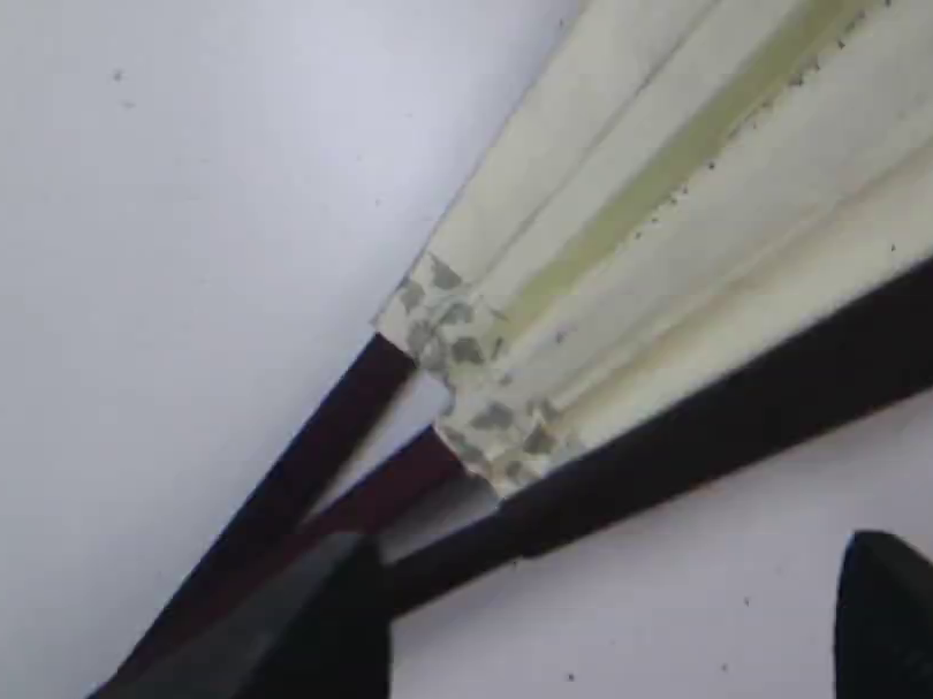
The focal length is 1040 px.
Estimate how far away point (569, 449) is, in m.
0.194
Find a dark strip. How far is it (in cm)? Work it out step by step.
Position in the image: (291, 487)
Edge pixels: (254, 488), (300, 523)
Apparent size = sqrt((300 - 254)^2 + (523 - 488)^2) = 58 px
True size: about 1.3 cm
Distance from the camera = focal length * true size / apparent size = 1040 * 1.3 / 58 = 23.3 cm
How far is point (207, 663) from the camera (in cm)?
8.5
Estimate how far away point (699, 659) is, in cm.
21.4
